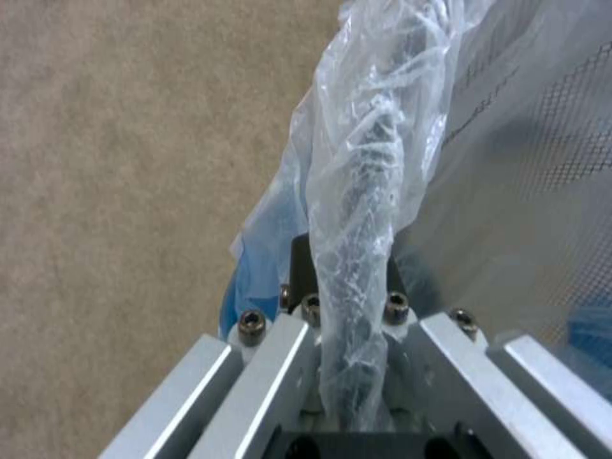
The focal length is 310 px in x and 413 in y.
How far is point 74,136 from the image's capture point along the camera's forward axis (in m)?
0.459

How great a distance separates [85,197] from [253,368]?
18.45 inches

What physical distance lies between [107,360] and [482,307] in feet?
1.338

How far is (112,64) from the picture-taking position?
51.8 cm

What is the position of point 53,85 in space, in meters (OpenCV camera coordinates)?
(-0.399, -0.173, 0.480)

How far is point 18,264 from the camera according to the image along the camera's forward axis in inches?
15.16

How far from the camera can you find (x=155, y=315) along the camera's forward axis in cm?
40.4

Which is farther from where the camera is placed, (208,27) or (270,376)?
(208,27)

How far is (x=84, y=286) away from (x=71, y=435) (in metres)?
0.131

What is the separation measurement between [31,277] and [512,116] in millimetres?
519

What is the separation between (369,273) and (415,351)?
0.022 metres

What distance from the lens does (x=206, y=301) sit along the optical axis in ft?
1.393

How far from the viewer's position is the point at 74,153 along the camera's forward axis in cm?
45.0

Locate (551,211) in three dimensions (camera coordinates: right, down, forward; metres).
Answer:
(0.158, -0.010, 0.200)

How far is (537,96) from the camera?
181mm

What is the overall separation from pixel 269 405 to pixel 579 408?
67 millimetres

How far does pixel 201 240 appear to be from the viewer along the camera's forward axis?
452mm

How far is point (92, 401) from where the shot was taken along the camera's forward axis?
0.357 meters

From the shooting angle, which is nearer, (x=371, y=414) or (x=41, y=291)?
(x=371, y=414)

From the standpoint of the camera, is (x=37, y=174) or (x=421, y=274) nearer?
(x=421, y=274)

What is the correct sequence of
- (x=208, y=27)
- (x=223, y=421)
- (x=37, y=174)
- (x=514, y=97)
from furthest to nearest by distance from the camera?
(x=208, y=27) > (x=37, y=174) > (x=514, y=97) > (x=223, y=421)

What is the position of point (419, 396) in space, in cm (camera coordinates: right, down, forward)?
(3.4, 3.7, 9.3)

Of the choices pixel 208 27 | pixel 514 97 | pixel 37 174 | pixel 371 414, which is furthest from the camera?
pixel 208 27
